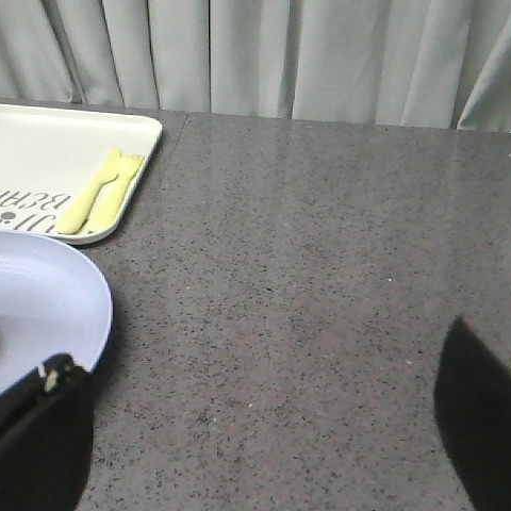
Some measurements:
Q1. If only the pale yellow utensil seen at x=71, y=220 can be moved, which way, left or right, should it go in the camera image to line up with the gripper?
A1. right

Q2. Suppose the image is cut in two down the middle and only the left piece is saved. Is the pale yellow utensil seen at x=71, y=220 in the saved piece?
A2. yes

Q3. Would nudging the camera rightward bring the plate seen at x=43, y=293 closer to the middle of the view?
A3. no

